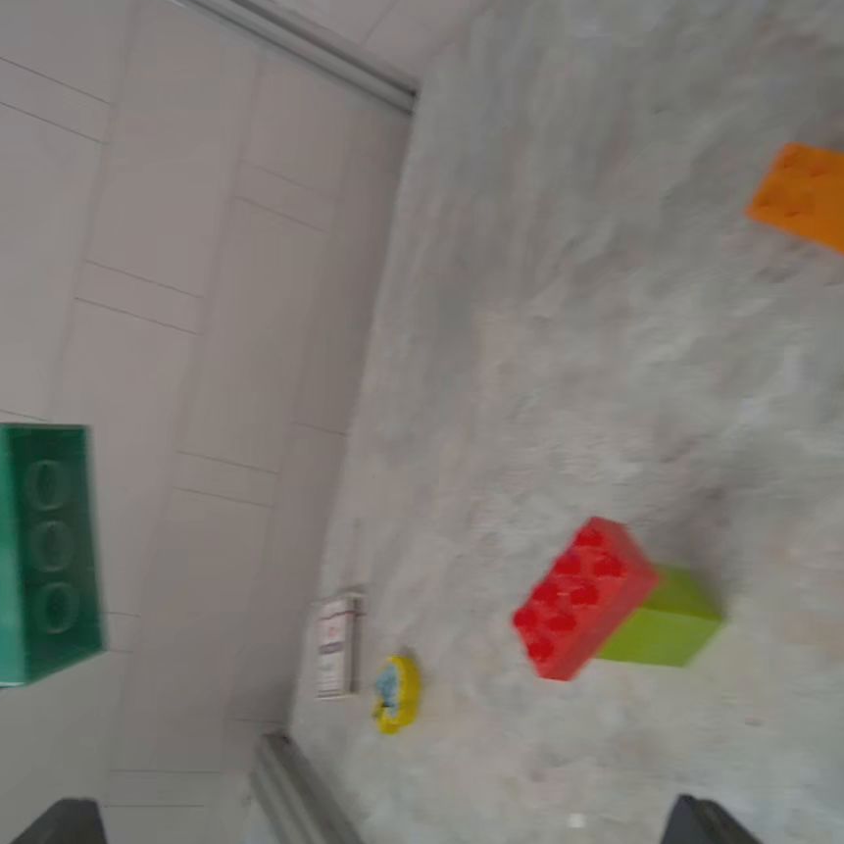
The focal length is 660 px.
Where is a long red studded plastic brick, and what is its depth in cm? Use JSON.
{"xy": [600, 576], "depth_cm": 28.0}
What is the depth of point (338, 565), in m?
0.703
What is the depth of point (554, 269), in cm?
45.8
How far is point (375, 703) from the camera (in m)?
0.550
